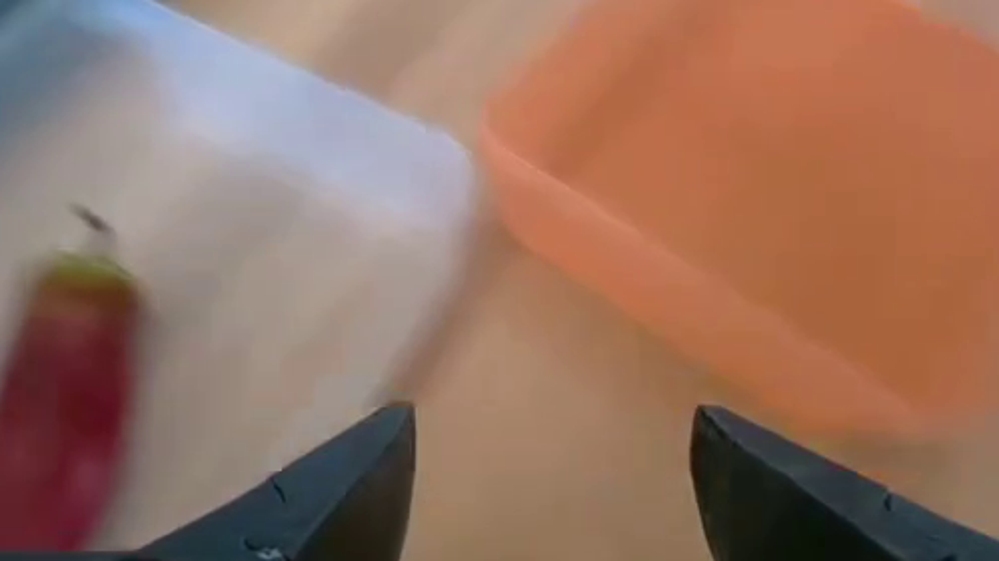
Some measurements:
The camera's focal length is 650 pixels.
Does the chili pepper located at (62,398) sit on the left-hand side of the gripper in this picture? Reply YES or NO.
YES.
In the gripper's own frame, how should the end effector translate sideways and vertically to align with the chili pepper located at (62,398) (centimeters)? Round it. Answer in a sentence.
The in-plane displacement from the gripper axis to the chili pepper located at (62,398) amounts to 15cm left and 4cm down.
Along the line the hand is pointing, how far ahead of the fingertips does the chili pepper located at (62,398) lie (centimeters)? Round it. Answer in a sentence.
The forward offset of the chili pepper located at (62,398) from the gripper's fingertips along the gripper's pointing direction is 10cm.
